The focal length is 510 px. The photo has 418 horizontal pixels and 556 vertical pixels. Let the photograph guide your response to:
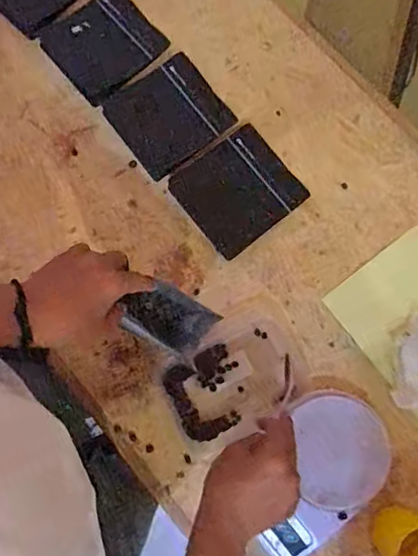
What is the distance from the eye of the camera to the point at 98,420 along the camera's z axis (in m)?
0.653

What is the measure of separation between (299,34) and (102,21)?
289 millimetres

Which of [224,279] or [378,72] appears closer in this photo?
[224,279]

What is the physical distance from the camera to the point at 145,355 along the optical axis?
656mm

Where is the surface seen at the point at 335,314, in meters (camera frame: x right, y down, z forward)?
(0.164, 0.046, 0.676)

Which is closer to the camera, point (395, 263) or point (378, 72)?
point (395, 263)

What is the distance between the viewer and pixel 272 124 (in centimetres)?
71.7

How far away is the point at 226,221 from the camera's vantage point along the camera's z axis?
687 millimetres

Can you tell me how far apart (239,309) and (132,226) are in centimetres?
17.9

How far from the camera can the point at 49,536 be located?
0.315 meters

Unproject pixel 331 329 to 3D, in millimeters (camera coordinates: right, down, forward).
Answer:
(157, 66, 674)

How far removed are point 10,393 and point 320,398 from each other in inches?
15.37

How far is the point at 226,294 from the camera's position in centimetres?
66.9

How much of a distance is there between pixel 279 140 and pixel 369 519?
1.617ft

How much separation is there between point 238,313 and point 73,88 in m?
0.397

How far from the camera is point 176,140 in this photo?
702 millimetres

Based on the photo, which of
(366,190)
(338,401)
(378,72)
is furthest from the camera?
(378,72)

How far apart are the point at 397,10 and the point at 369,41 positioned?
0.307 ft

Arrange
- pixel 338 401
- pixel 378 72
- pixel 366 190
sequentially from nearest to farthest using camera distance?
pixel 338 401 < pixel 366 190 < pixel 378 72

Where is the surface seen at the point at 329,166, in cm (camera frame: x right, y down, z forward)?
(16.7, -15.5, 71.0)

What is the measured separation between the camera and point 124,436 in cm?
65.2

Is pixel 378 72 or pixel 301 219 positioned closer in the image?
pixel 301 219

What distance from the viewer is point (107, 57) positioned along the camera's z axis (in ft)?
2.339
